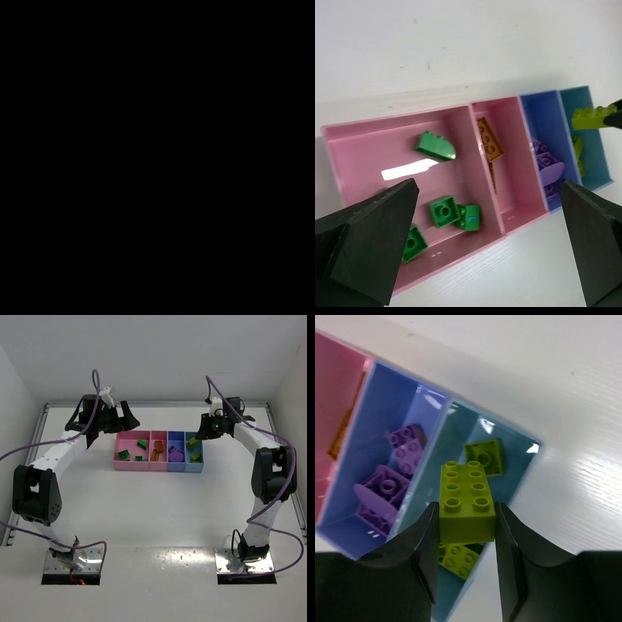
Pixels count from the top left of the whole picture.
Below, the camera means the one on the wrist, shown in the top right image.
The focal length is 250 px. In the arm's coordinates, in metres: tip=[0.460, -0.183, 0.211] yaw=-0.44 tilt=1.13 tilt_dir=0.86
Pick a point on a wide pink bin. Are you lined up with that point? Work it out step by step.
Wide pink bin: at (362, 153)
Spot straight below the gripper: (415, 194)
Gap right in the image ≈ -0.064 m
Gap up in the image ≈ 0.046 m
Image right, in the arm's axes = (cos(yaw), sin(yaw)) = (cos(-0.44), sin(-0.44)) = (0.905, -0.426)
Image up, in the arm's axes = (-sin(yaw), cos(yaw)) = (0.426, 0.905)
Move = gap right × image right + gap up × image up = -0.064 × (0.905, -0.426) + 0.046 × (0.426, 0.905) = (-0.038, 0.069) m
New position = tip + move = (0.460, -0.183) + (-0.038, 0.069) = (0.422, -0.114) m
Length of the move = √((-0.038)² + 0.069²) = 0.079 m
Lined up (within 0.02 m)? 0.079 ≥ 0.02, so no
